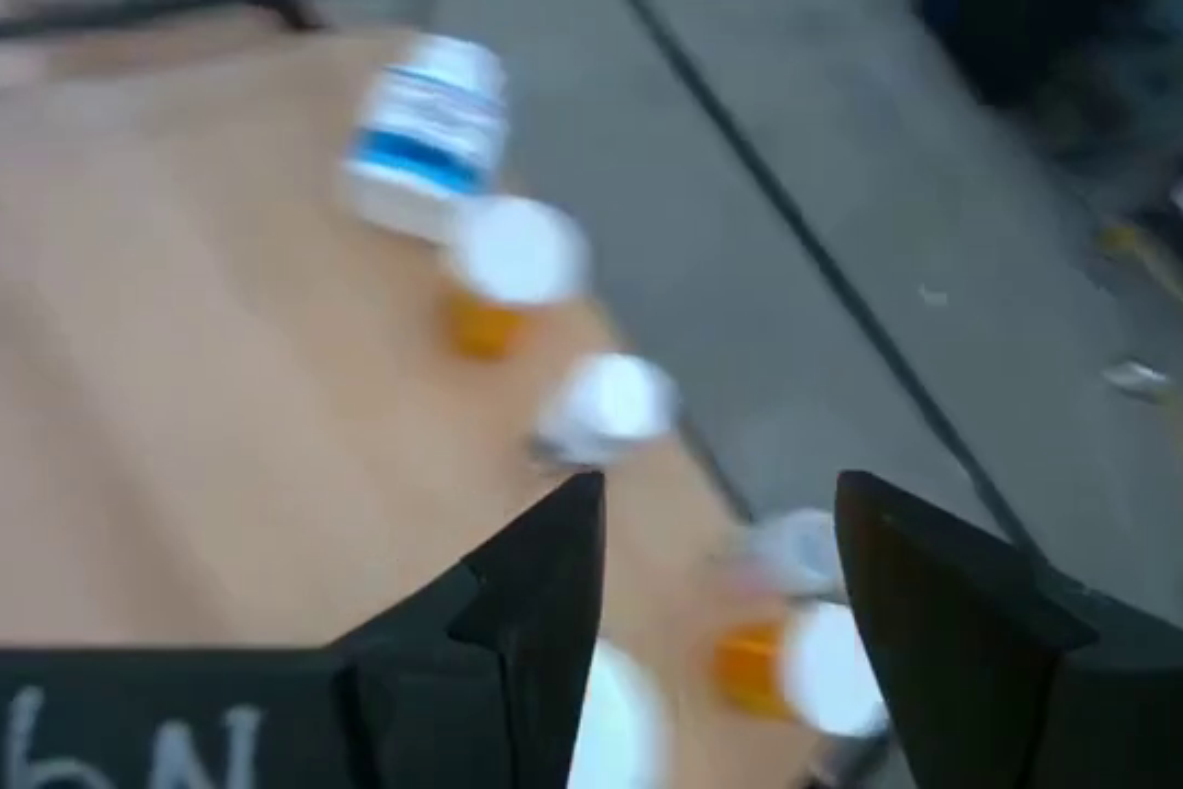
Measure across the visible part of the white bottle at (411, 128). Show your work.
Physical size ≈ 6.4 cm
Endpoints: (363, 112), (497, 159)
Size in pixels = sqrt((497 - 363)^2 + (159 - 112)^2) = 142 px
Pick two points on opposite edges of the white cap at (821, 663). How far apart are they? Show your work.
Physical size ≈ 4.4 cm
Endpoints: (803, 610), (847, 734)
Size in pixels = sqrt((847 - 803)^2 + (734 - 610)^2) = 132 px
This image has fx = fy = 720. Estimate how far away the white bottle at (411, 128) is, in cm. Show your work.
Distance = focal length * physical size / size in pixels = 720 * 6.4 / 142 = 32.5 cm
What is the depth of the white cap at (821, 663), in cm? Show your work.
Distance = focal length * physical size / size in pixels = 720 * 4.4 / 132 = 24.0 cm
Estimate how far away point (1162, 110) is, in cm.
249.1
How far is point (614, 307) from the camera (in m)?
1.70
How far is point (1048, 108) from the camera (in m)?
2.70
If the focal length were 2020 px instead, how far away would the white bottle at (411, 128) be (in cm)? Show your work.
Distance = focal length * physical size / size in pixels = 2020 * 6.4 / 142 = 91.0 cm
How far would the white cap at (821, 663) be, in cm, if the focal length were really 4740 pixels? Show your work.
Distance = focal length * physical size / size in pixels = 4740 * 4.4 / 132 = 158.0 cm
